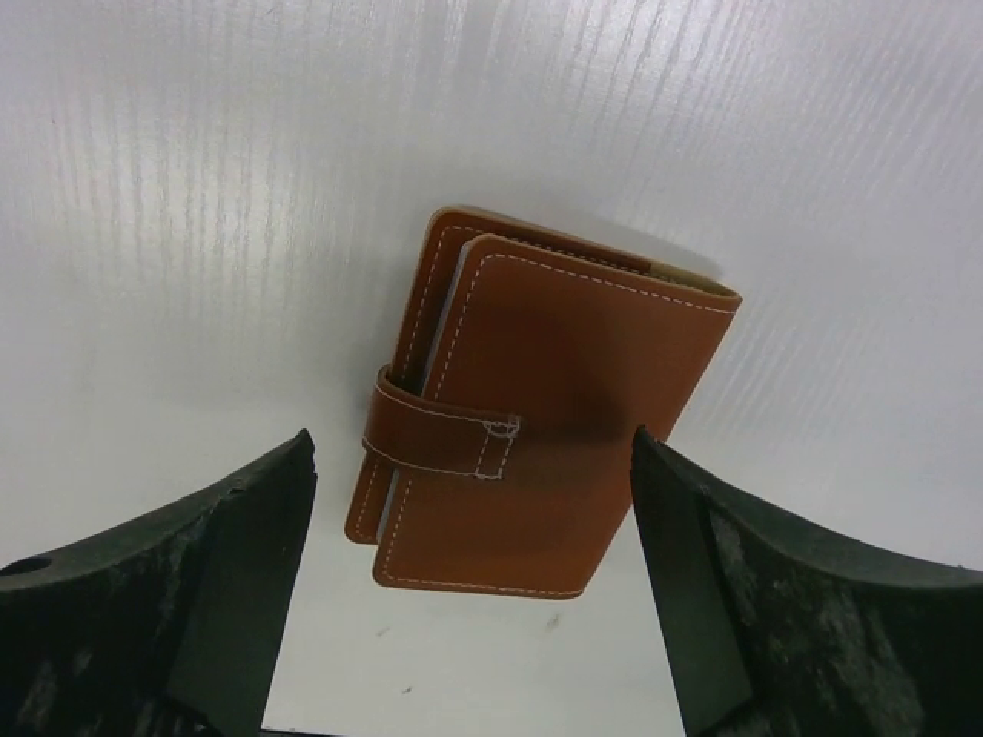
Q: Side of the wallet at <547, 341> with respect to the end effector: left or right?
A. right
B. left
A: A
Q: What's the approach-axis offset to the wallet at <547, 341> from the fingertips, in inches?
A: 0.5 inches.
